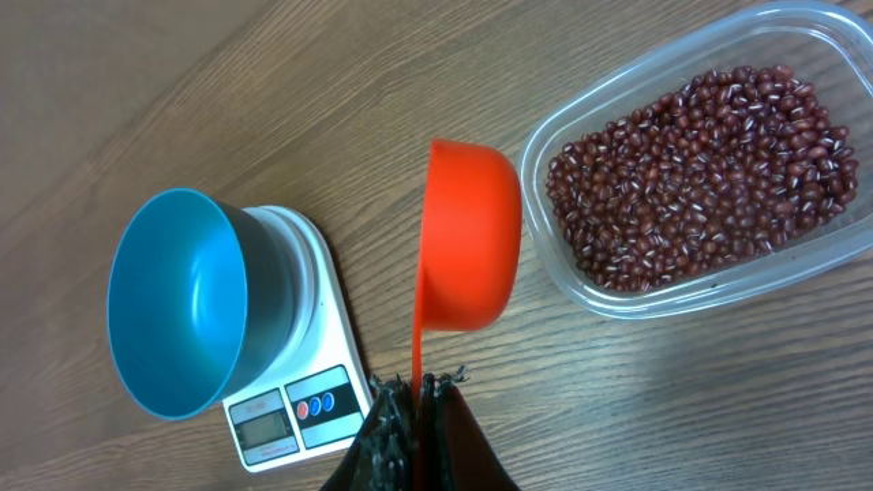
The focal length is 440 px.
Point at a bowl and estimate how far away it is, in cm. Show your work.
Pixel: (813, 36)
Opposite edges: (672, 42), (755, 293)
Size in pixels = √((755 - 672)² + (293 - 42)²) = 264 px
Actual size ≈ 12.2 cm
Distance = focal length · actual size / size in pixels = 440 · 12.2 / 264 = 20.3 cm
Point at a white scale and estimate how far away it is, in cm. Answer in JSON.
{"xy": [298, 411], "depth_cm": 36.2}
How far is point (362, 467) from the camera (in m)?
0.060
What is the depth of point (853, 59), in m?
0.185
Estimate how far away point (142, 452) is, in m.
0.482
